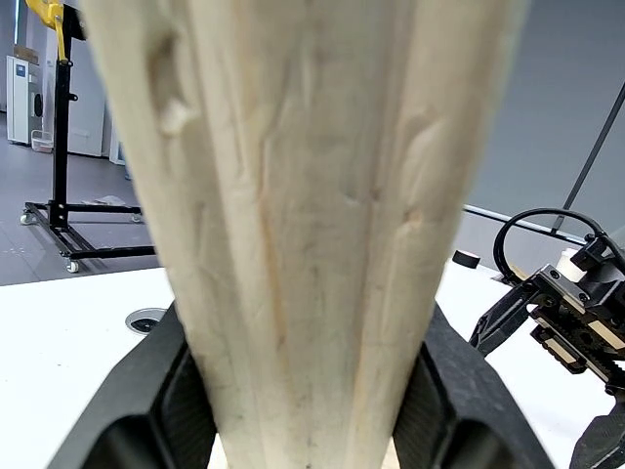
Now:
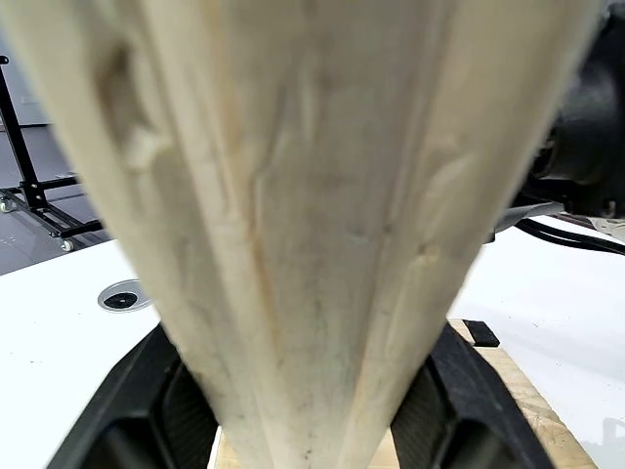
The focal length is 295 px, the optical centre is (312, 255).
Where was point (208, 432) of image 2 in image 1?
on the gripper
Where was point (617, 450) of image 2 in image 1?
out of view
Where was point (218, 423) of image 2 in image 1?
on the gripper
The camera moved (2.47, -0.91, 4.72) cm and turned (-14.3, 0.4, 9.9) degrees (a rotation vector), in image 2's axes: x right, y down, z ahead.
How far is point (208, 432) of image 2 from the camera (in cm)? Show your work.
In image 1: it moves with the camera, so can't triangulate
Depth ≈ 6.8 cm
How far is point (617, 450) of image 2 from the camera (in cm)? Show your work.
In image 1: out of view, so can't triangulate
Depth ≈ 22.0 cm
